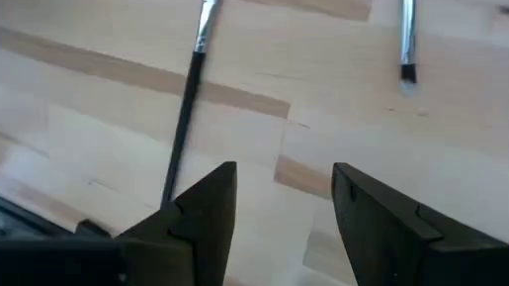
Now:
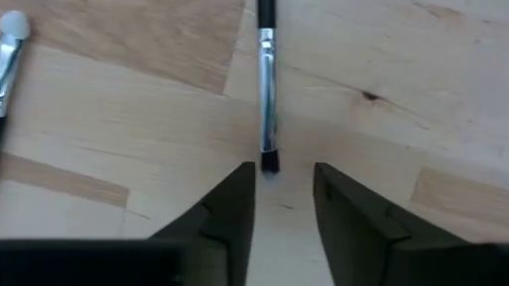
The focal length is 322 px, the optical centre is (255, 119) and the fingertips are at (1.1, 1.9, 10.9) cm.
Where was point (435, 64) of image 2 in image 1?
out of view
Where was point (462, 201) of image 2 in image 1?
out of view
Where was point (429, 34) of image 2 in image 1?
out of view
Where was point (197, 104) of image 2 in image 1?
[346, 32]
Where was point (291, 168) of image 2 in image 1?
[429, 81]
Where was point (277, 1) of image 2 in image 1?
out of view
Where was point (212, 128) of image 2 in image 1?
[357, 50]
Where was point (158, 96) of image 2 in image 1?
[314, 28]
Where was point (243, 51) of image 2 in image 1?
out of view
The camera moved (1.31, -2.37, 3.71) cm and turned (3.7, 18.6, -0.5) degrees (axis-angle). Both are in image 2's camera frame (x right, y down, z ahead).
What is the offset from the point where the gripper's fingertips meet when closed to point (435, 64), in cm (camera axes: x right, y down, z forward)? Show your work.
In image 1: out of view, so can't triangulate
Depth by eye: about 10.4 cm
Right of the camera = (x - centre x) * depth / focal length = (435 - 255) * 10.4 / 322 = 5.8 cm
Down from the camera = (y - centre y) * depth / focal length = (64 - 119) * 10.4 / 322 = -1.8 cm
Offset = (right, down, depth) - fingertips = (5.8, -1.8, 10.4) - (1.1, 1.9, 10.9) = (4.7, -3.7, -0.5) cm
Between the fingers? no
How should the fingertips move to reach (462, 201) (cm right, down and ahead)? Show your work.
In image 1: out of view, so can't triangulate
Depth by eye: about 11.1 cm
Right of the camera = (x - centre x) * depth / focal length = (462 - 255) * 11.1 / 322 = 7.1 cm
Down from the camera = (y - centre y) * depth / focal length = (201 - 119) * 11.1 / 322 = 2.8 cm
Offset = (right, down, depth) - fingertips = (7.1, 2.8, 11.1) - (1.1, 1.9, 10.9) = (6.0, 0.9, 0.2) cm
Between the fingers? no
